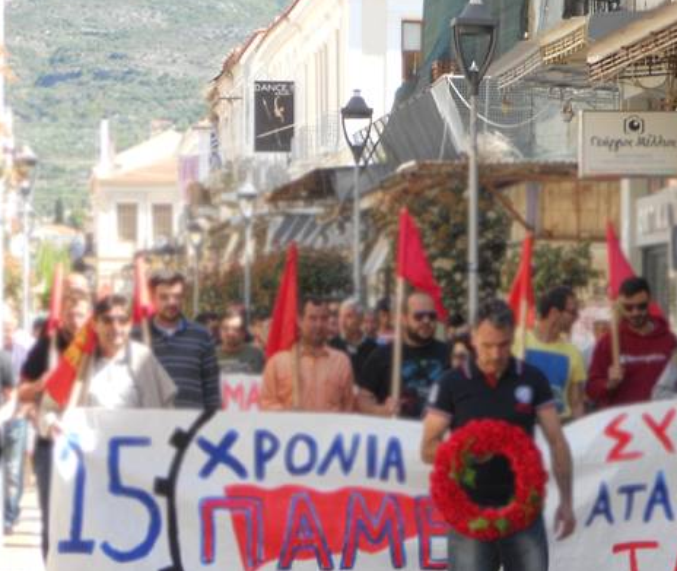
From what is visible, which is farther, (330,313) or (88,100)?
(88,100)

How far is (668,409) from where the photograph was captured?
1089 cm

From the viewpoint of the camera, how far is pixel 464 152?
27.6 m

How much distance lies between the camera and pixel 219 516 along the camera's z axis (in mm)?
10734

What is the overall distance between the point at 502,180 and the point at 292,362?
19.3m

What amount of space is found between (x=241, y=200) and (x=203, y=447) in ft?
91.2

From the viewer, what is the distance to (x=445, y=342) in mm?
13404

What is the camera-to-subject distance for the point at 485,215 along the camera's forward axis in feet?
104

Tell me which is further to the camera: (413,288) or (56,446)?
(413,288)

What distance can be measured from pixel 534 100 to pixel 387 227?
5.46m

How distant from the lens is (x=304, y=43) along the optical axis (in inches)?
1020

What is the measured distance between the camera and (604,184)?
32348 mm

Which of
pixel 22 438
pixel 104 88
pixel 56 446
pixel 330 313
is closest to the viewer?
pixel 56 446

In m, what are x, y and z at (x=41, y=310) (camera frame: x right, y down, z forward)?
(-8.76, 0.73, 68.03)

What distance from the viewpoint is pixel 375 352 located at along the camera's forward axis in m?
12.9

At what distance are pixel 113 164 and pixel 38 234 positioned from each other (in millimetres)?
10462

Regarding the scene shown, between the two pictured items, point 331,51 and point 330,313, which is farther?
point 331,51

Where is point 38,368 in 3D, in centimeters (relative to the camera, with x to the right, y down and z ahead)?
(-164, 46, 1263)

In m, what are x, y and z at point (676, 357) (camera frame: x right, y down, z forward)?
(1.72, 0.36, 11.78)

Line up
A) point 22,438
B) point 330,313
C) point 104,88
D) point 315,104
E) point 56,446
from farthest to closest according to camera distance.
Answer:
point 104,88 → point 315,104 → point 22,438 → point 330,313 → point 56,446

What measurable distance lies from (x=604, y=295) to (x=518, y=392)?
20.0 metres

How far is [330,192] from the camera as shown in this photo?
104 feet

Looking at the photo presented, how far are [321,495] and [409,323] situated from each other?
2.15 meters
